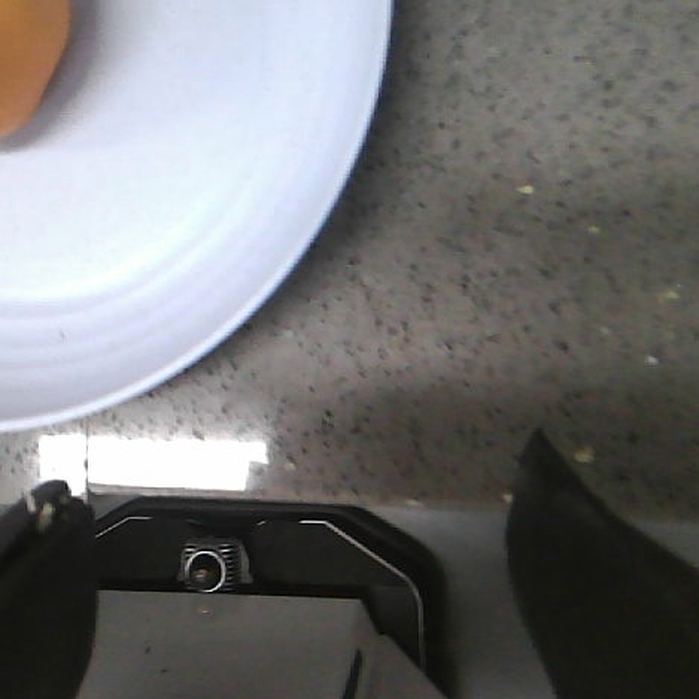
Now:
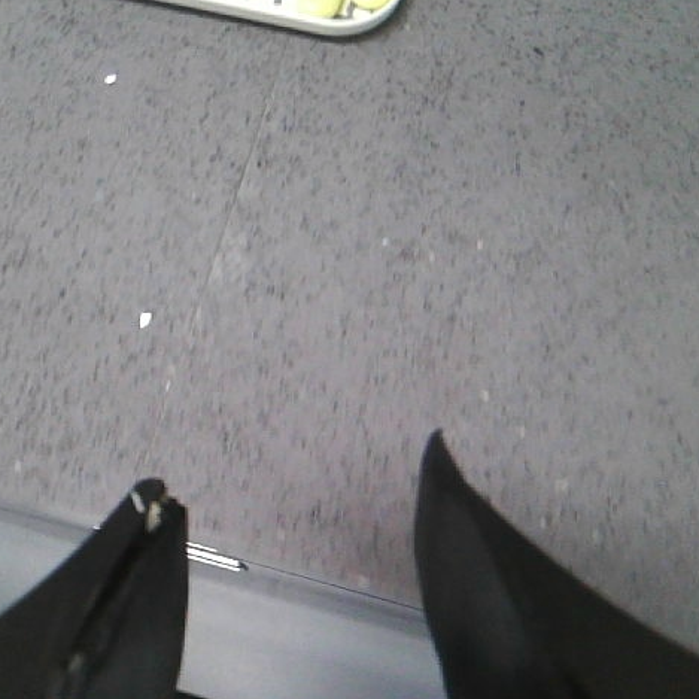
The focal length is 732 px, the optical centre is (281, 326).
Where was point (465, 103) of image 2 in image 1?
out of view
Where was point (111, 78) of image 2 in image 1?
out of view
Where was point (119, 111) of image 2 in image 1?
out of view
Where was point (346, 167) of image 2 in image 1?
out of view
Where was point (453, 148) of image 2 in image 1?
out of view
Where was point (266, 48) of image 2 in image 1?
out of view
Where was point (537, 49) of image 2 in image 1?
out of view
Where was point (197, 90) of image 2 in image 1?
out of view
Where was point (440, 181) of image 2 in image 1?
out of view
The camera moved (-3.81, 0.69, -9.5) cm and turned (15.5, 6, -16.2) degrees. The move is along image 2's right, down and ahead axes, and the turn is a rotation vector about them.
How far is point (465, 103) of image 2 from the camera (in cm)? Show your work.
In image 1: out of view, so can't triangulate
Estimated depth ≈ 35.7 cm
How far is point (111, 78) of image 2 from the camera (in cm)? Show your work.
In image 1: out of view, so can't triangulate
Estimated depth ≈ 36.5 cm
